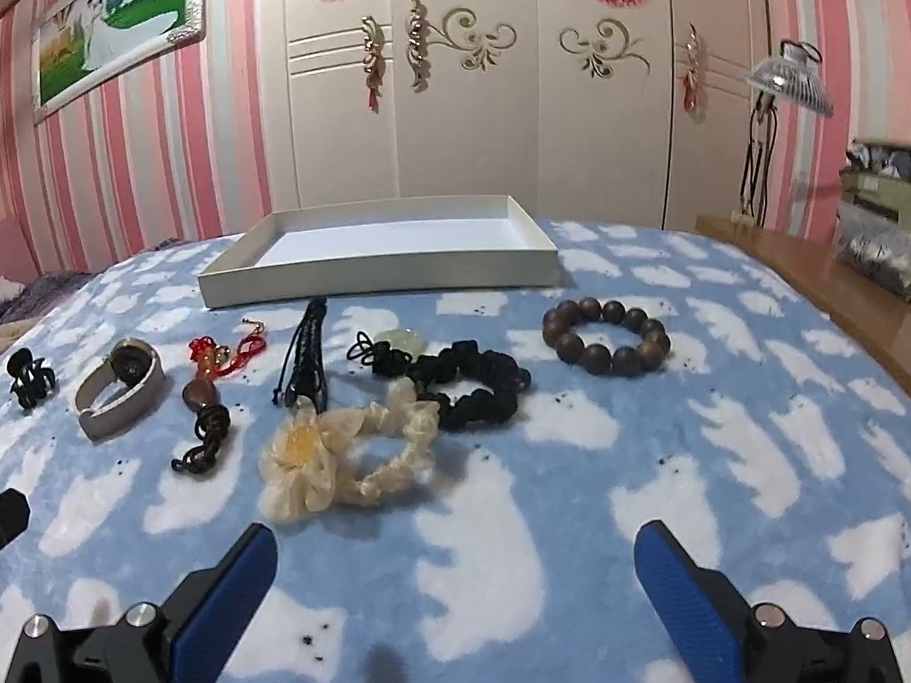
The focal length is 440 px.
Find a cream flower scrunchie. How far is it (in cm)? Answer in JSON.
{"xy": [305, 467], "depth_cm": 17.6}
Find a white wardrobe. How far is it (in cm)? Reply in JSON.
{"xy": [548, 91], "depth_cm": 96.5}
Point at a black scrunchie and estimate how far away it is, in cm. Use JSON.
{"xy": [493, 368], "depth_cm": 24.5}
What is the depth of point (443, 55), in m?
0.91
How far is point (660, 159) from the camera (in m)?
1.03
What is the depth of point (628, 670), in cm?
12.0
